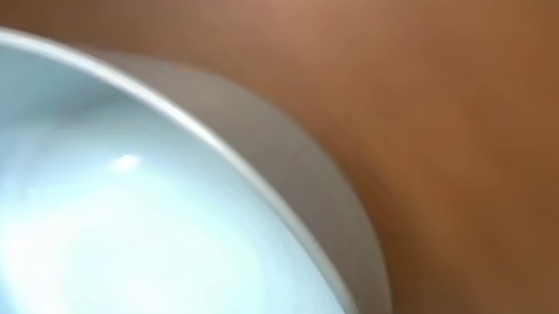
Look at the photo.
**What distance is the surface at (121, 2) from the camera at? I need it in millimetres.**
256 millimetres

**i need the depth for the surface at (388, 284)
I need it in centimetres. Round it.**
25 centimetres

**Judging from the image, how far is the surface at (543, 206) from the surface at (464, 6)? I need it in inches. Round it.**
4 inches

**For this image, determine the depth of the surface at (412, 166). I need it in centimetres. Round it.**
25 centimetres

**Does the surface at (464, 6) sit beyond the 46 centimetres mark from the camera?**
no

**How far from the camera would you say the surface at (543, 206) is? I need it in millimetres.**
238 millimetres

